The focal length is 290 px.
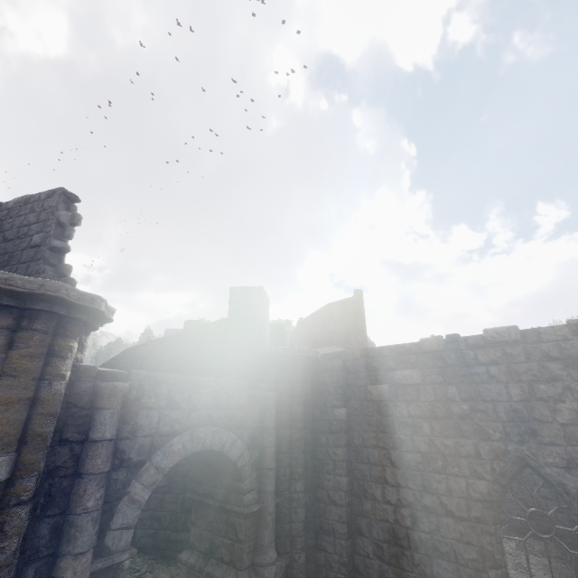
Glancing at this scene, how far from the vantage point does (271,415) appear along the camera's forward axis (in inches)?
330

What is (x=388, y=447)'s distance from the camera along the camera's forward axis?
25.8ft

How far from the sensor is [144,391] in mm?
5887

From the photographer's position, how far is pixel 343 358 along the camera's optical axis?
9.63 meters

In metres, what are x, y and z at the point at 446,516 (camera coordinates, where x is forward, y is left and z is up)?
(6.61, -3.61, -5.20)

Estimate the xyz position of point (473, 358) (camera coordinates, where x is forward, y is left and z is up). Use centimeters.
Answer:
(721, -461, -175)

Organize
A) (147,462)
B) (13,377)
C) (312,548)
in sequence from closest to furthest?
1. (13,377)
2. (147,462)
3. (312,548)

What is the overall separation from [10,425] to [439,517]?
8.51m

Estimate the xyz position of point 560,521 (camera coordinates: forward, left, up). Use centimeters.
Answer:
(1177, -1105, -947)

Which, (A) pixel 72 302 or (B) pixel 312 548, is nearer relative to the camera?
(A) pixel 72 302

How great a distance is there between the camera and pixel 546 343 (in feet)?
21.0

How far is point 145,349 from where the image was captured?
36.9ft

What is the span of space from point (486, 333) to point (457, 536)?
457cm

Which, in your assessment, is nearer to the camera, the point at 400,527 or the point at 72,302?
the point at 72,302

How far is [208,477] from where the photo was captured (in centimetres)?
796

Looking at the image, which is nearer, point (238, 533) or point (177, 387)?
point (177, 387)

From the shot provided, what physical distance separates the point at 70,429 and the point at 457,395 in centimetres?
820

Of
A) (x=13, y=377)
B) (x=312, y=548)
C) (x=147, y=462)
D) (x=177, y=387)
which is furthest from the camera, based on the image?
(x=312, y=548)

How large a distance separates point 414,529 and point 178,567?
20.4ft

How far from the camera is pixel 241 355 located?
10.3 m

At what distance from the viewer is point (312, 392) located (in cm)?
966

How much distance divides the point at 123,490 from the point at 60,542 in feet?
3.22

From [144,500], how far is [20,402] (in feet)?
9.49
